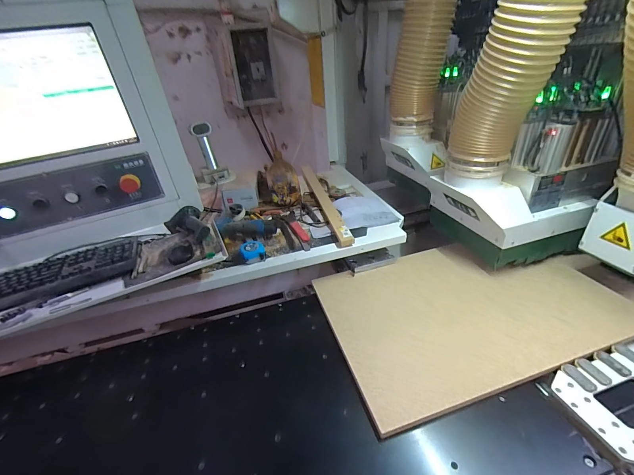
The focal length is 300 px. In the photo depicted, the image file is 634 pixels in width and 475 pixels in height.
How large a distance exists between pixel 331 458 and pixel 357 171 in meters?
1.565

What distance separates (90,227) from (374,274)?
0.833m

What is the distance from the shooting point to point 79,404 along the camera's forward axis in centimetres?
68.4

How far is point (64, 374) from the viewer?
0.756 metres

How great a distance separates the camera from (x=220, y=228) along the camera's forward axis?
3.034 ft

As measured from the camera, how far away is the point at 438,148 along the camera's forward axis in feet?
3.542

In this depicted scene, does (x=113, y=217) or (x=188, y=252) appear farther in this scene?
(x=113, y=217)

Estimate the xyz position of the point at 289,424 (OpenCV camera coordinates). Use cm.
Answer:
(-5.6, 37.2, 59.4)

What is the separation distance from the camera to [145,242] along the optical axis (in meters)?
0.808

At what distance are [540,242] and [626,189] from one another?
226 mm

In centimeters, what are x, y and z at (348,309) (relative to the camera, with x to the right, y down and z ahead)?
(8.6, 19.8, 82.6)

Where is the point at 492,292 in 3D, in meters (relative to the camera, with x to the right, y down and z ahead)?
(0.492, 0.153, 0.838)

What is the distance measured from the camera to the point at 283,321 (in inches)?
33.04

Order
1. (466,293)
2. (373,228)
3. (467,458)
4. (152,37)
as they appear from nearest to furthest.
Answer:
(467,458)
(466,293)
(373,228)
(152,37)

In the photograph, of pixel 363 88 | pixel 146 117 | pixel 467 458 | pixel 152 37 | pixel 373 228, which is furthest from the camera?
pixel 152 37

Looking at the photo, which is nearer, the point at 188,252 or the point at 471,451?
the point at 471,451

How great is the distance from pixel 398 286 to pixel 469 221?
1.006 ft

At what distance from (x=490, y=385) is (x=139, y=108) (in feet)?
3.253

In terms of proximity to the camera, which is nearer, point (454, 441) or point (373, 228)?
point (454, 441)

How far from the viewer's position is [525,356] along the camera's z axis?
0.663 m

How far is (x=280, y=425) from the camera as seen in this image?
23.32 inches

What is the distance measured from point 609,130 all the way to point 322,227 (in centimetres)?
83.7

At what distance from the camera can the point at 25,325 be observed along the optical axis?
614 millimetres
